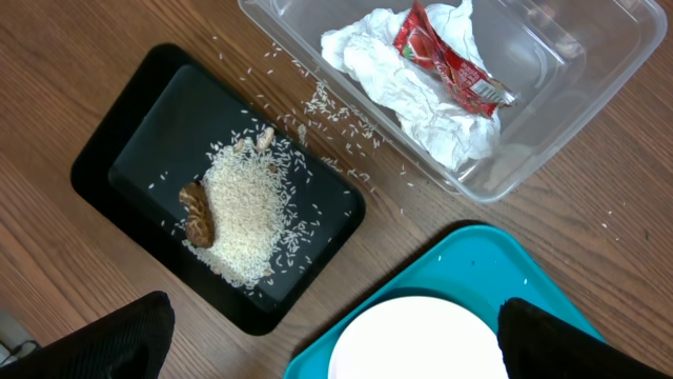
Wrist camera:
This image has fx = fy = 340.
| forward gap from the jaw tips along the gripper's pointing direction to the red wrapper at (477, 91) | 9.4 in |
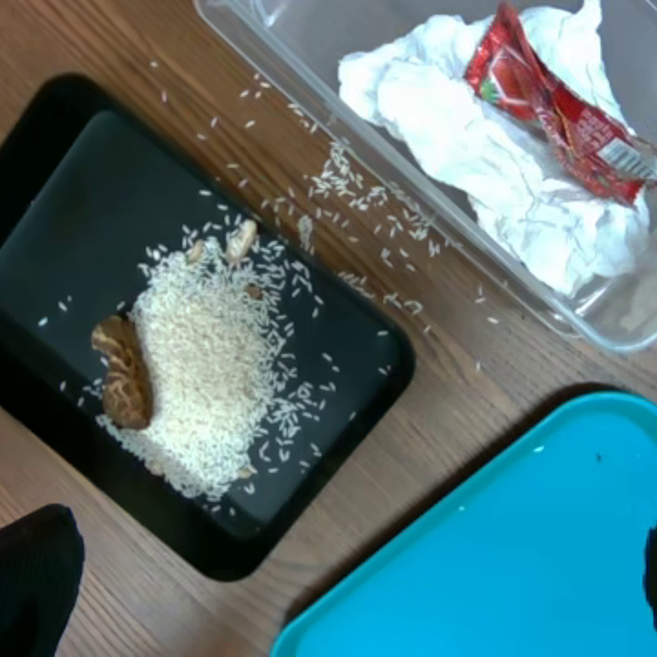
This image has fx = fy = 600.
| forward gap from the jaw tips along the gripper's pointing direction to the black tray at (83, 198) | 11.9 in |
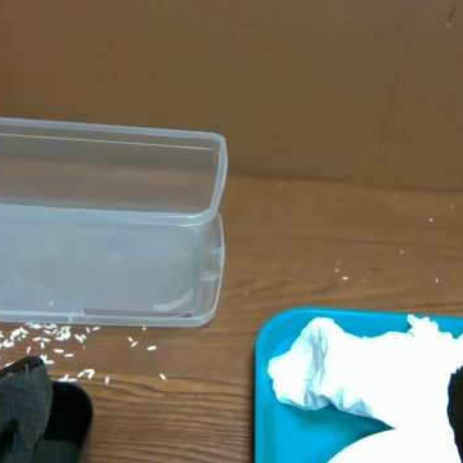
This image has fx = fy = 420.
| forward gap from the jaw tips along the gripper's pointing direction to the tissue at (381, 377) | 5.0 in |
